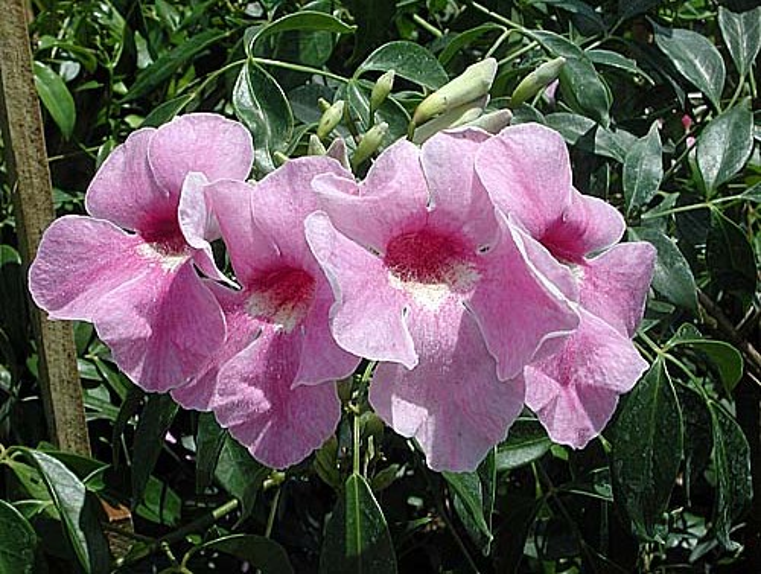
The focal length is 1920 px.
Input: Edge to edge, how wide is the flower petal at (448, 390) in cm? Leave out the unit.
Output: 3.1
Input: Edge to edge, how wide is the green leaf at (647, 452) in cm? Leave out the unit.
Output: 1.6
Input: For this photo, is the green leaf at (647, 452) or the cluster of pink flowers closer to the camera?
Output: cluster of pink flowers
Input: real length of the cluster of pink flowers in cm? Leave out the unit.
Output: 11.5
